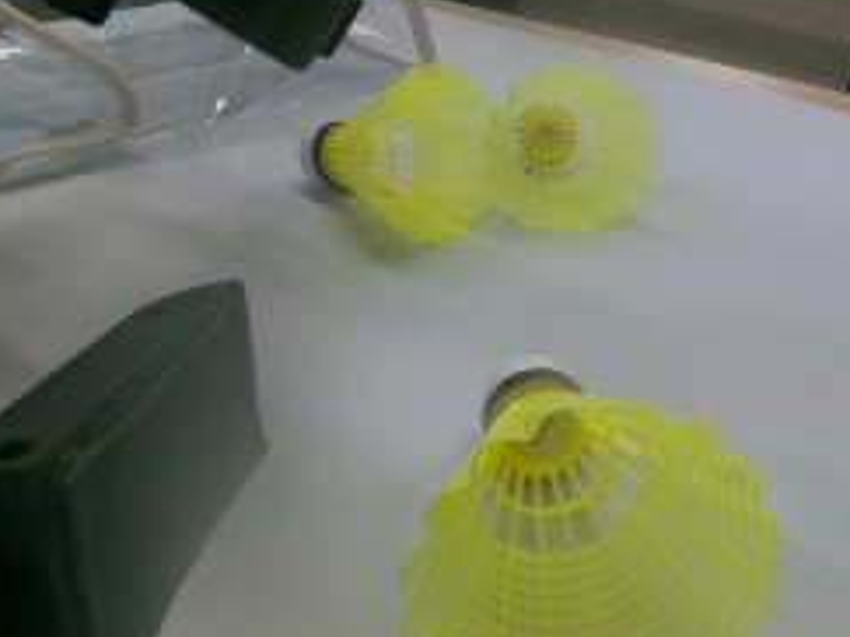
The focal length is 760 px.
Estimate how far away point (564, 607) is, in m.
0.153
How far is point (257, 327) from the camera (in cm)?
23.4
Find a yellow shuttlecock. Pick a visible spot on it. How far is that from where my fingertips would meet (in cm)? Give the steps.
Where the fingertips would meet: pixel (597, 302), depth ~ 11.2 cm
Yellow shuttlecock: pixel (571, 124), depth ~ 29.0 cm
Ahead = object depth - fingertip depth = 29.0 - 11.2 = 17.8 cm
Right of the fingertips ~ 0.4 cm
Down from the fingertips ~ -5.7 cm
Distance = sqrt(ahead**2 + right**2 + down**2) = sqrt(17.8**2 + 0.4**2 + (-5.7)**2) = 18.7 cm
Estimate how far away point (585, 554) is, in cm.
16.4
